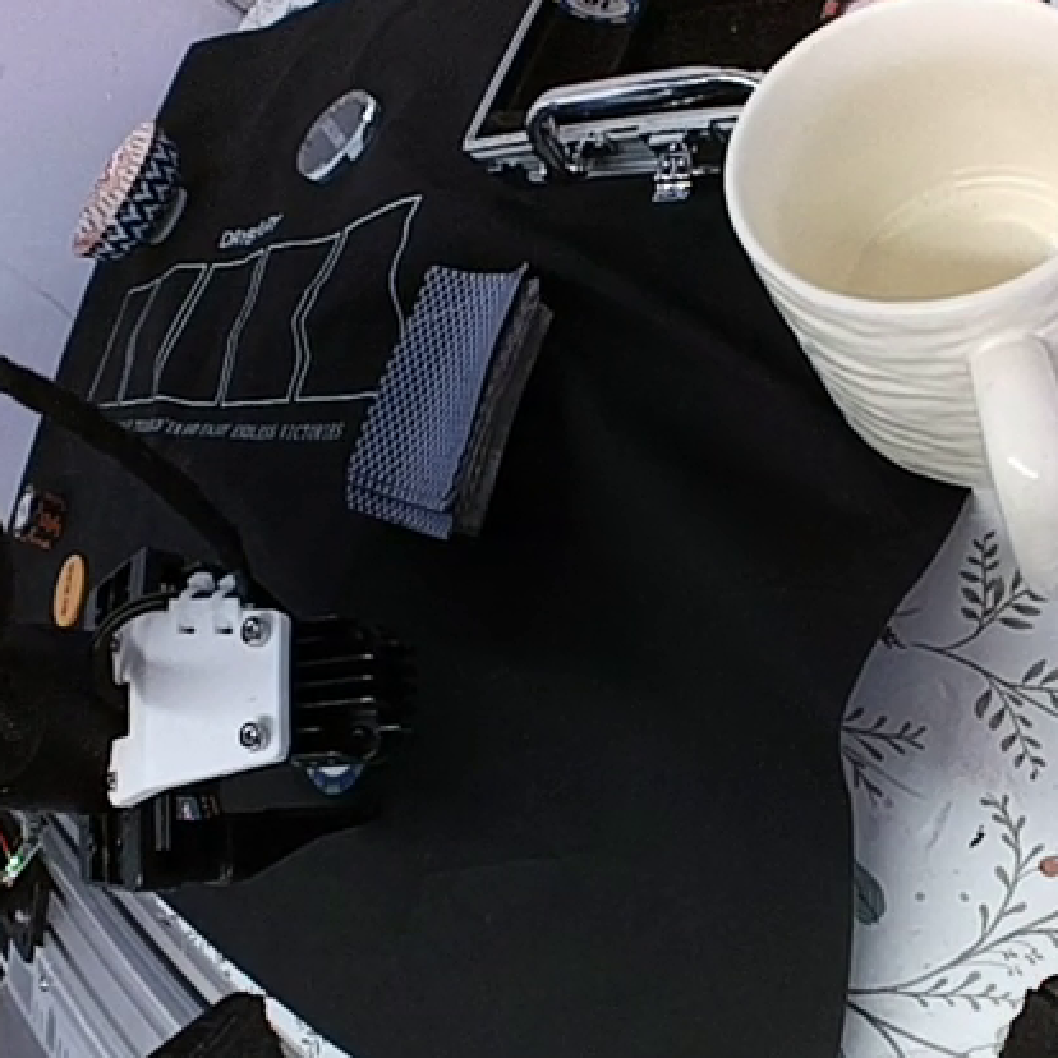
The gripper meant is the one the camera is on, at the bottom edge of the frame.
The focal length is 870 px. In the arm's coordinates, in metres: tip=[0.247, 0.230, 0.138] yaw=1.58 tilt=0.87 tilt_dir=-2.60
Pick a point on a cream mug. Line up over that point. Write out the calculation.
Cream mug: pixel (941, 185)
Where the gripper would land: (917, 930)
Offset right in the image ≈ 0.038 m
Offset up in the image ≈ 0.191 m
Image right, in the arm's axes = (cos(yaw), sin(yaw)) = (cos(1.58), sin(1.58)) = (-0.009, 1.000)
Image up, in the arm's axes = (-sin(yaw), cos(yaw)) = (-1.000, -0.009)
Move = offset right × image right + offset up × image up = 0.038 × (-0.009, 1.000) + 0.191 × (-1.000, -0.009) = (-0.191, 0.036) m
New position = tip + move = (0.247, 0.230) + (-0.191, 0.036) = (0.056, 0.266) m
Distance to move = √((-0.191)² + 0.036²) = 0.194 m
Lined up already (within 0.02 m)? 0.194 ≥ 0.02, so no
